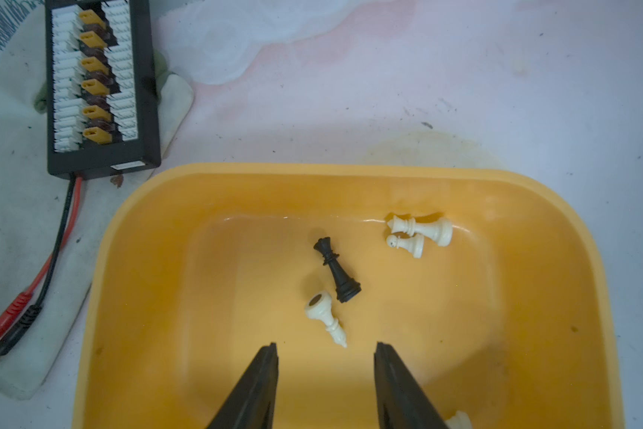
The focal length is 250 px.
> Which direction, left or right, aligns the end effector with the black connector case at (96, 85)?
Left, I think.
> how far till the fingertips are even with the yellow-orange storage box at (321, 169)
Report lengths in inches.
Approximately 2.4 inches.
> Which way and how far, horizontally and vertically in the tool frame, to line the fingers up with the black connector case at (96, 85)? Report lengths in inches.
Shift 6.2 inches to the left and 3.4 inches up.
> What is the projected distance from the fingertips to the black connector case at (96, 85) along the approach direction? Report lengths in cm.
That'd be 13.1 centimeters.
